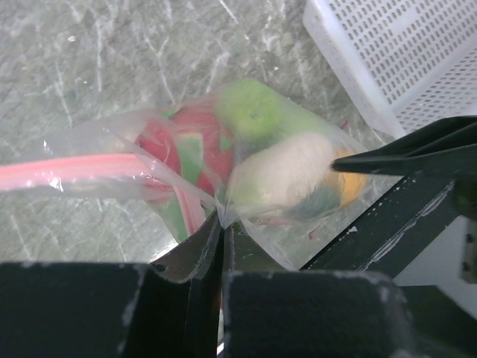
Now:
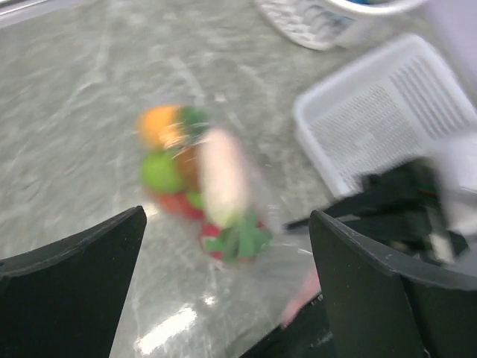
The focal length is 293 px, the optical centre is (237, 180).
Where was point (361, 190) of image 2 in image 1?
moved
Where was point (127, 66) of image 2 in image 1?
out of view
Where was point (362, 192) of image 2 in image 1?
moved
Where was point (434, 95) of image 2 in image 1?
out of view
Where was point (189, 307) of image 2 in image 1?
hidden
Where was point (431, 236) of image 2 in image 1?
out of view
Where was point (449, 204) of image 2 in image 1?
out of view
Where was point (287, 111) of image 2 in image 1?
out of view
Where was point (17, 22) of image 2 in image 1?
out of view
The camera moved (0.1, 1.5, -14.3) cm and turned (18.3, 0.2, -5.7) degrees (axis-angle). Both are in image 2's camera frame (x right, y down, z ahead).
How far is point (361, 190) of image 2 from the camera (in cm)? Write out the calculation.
In image 1: it moved, so can't triangulate
Estimated depth ~ 24.5 cm
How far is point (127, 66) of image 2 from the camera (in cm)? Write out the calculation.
In image 1: out of view, so can't triangulate
Estimated depth ~ 54.7 cm
